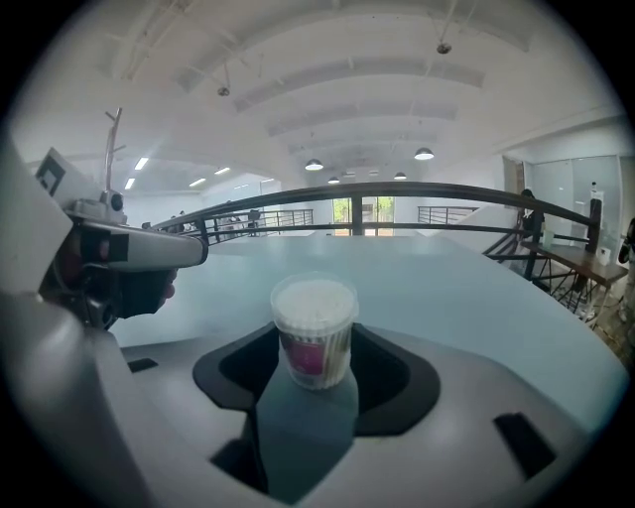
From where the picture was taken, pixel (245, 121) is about 3021 millimeters away.
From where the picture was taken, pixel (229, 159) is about 3354 millimeters away.
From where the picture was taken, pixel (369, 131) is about 3803 millimeters away.
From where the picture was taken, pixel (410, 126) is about 3225 millimeters away.
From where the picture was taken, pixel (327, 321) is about 76 millimeters away.
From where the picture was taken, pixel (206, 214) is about 1196 millimeters away.
